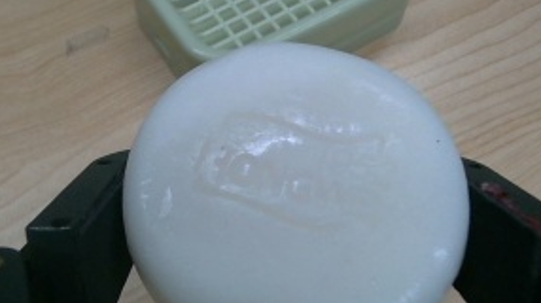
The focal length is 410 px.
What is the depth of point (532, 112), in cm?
18.3
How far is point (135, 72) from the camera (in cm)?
19.0
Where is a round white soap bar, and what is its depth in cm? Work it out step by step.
Position in the image: (296, 192)
Endpoints: (125, 209), (468, 209)
Span in pixels = 468 - 125 = 343 px
Real span ≈ 6.0 cm
Distance = focal length * real span / span in pixels = 410 * 6.0 / 343 = 7.2 cm
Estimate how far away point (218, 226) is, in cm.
6.9
